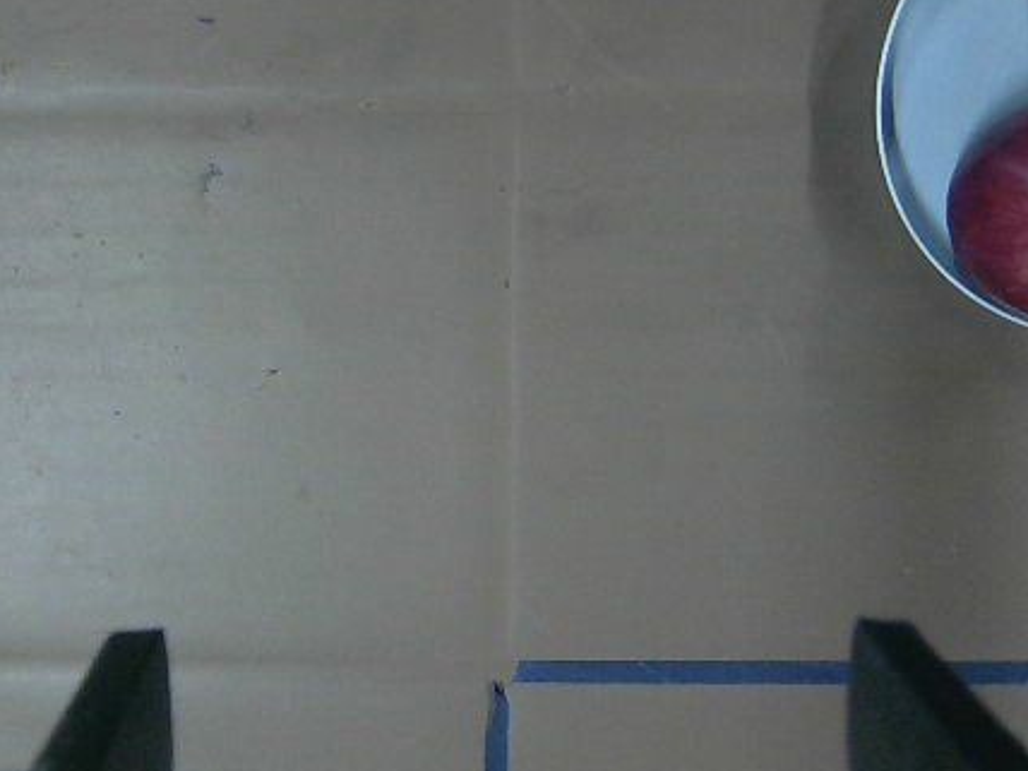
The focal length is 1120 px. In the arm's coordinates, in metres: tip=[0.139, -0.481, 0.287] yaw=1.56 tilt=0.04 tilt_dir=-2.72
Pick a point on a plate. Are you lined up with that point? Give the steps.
Plate: pixel (973, 51)
Going straight down, the gripper lands at: (470, 348)
Error right in the image ≈ 0.194 m
Error up in the image ≈ 0.111 m
Image right, in the arm's axes = (cos(yaw), sin(yaw)) = (cos(1.56), sin(1.56)) = (0.011, 1.000)
Image up, in the arm's axes = (-sin(yaw), cos(yaw)) = (-1.000, 0.011)
Move = error right * image right + error up * image up = 0.194 * (0.011, 1.000) + 0.111 * (-1.000, 0.011) = (-0.109, 0.195) m
Goal = tip + move = (0.139, -0.481) + (-0.109, 0.195) = (0.030, -0.286) m
Length of the move = sqrt((-0.109)^2 + 0.195^2) = 0.223 m
Lined up (within 0.02 m)? 0.223 >= 0.02, so no
